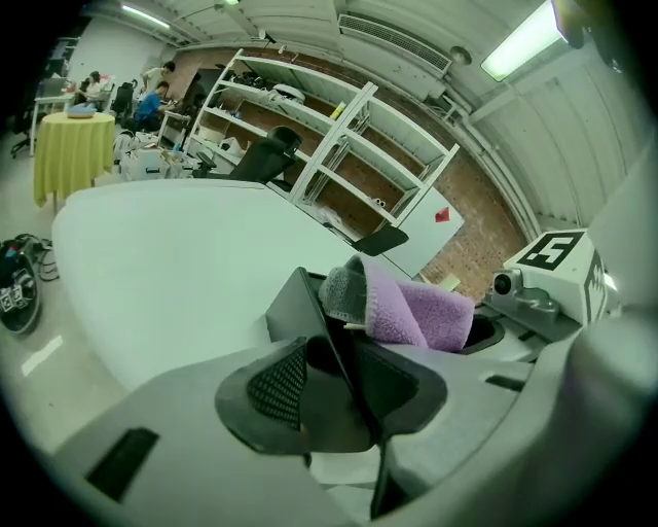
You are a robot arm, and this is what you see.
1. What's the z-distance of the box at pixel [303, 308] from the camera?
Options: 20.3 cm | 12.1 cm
12.1 cm
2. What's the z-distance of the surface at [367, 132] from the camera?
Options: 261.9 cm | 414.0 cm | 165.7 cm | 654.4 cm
165.7 cm
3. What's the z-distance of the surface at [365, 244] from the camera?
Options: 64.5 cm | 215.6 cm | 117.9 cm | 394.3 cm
117.9 cm
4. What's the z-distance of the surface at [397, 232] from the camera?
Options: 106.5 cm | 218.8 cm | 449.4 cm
106.5 cm
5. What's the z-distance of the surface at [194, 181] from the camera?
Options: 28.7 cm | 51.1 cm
28.7 cm
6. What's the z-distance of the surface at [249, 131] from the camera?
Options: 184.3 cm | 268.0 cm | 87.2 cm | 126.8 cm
184.3 cm
